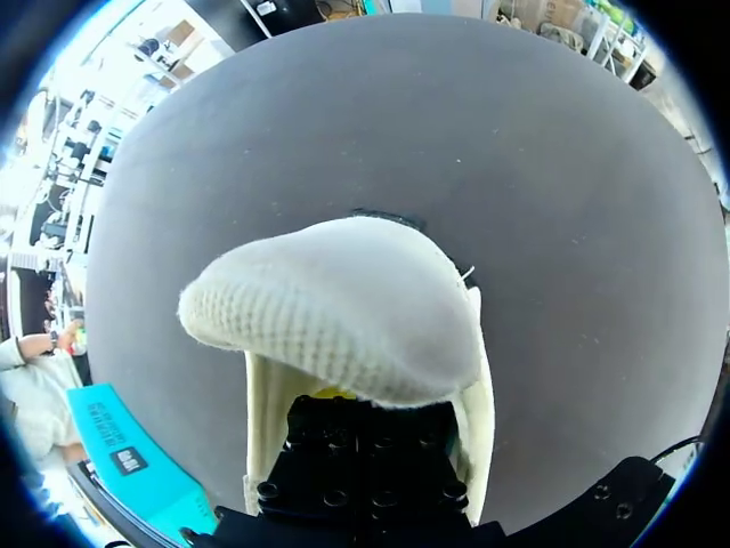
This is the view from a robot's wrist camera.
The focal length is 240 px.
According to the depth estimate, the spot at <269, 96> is eighteen centimetres from the camera.
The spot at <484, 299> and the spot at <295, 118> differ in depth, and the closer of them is the spot at <484, 299>.
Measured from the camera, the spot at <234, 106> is nineteen centimetres away.
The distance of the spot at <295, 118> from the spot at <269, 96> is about six centimetres.
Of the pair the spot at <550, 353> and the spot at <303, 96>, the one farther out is the spot at <303, 96>.
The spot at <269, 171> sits seventeen centimetres from the camera.
